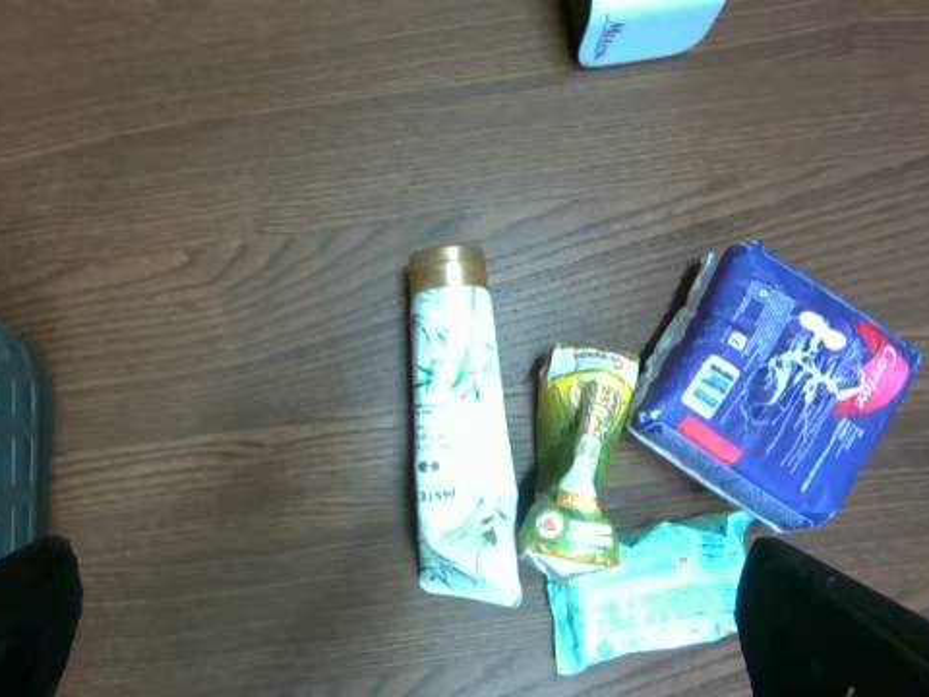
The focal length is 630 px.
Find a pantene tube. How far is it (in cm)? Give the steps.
Pixel: (463, 463)
Opposite edges: (456, 246), (469, 596)
Size in pixels = √((469 - 456)² + (596 - 246)²) = 350 px
Physical size ≈ 20.3 cm
Distance from the camera = focal length · physical size / size in pixels = 630 · 20.3 / 350 = 36.5 cm
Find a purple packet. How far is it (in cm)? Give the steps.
Pixel: (777, 374)
Opposite edges: (709, 485), (829, 291)
Size in pixels = √((829 - 709)² + (485 - 291)²) = 228 px
Physical size ≈ 13.3 cm
Distance from the camera = focal length · physical size / size in pixels = 630 · 13.3 / 228 = 36.8 cm
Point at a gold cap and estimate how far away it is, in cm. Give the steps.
Pixel: (451, 264)
Opposite edges: (409, 271), (484, 263)
Size in pixels = √((484 - 409)² + (271 - 263)²) = 75 px
Physical size ≈ 4.6 cm
Distance from the camera = focal length · physical size / size in pixels = 630 · 4.6 / 75 = 38.6 cm
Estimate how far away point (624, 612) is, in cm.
37.2
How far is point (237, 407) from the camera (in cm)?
40.7
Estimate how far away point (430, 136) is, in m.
0.432
